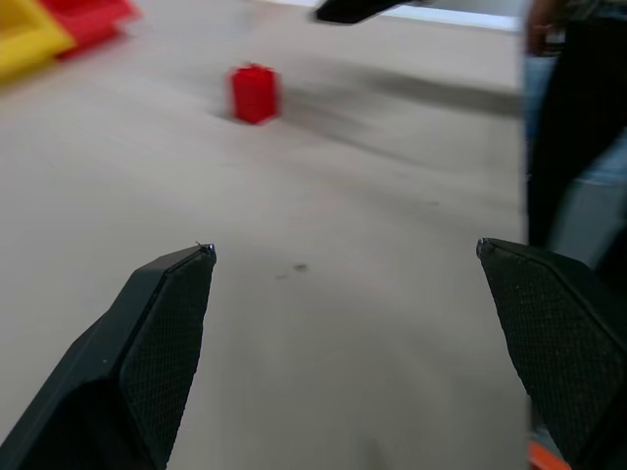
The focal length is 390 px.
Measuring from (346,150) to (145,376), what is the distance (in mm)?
272

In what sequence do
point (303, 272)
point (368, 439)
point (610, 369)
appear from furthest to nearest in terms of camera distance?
point (303, 272)
point (368, 439)
point (610, 369)

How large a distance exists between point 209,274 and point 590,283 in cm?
8.2

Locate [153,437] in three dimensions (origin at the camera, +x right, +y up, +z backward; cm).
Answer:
(-2.7, -3.4, -6.4)

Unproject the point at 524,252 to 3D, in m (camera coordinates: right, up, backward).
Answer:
(0.046, -0.003, -0.084)

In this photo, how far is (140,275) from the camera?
7.5 cm

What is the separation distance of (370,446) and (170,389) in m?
0.10

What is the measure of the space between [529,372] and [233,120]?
0.32m

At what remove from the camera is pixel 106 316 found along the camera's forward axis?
0.07m

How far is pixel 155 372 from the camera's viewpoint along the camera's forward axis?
6.6 cm

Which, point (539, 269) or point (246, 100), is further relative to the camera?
point (246, 100)

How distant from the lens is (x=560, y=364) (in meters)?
0.07

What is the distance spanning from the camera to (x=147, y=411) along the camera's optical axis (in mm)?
63

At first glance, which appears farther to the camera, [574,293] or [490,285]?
[490,285]

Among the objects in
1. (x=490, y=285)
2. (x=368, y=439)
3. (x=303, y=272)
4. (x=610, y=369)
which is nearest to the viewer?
(x=610, y=369)

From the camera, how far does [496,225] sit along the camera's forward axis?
245 mm

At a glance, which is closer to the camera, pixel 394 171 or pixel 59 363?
pixel 59 363

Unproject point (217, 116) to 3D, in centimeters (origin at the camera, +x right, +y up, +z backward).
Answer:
(-8.7, 11.0, -35.1)

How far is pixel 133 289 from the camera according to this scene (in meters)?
0.07

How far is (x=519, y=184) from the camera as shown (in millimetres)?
282

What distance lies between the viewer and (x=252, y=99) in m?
0.32

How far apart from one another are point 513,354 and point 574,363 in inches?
0.84
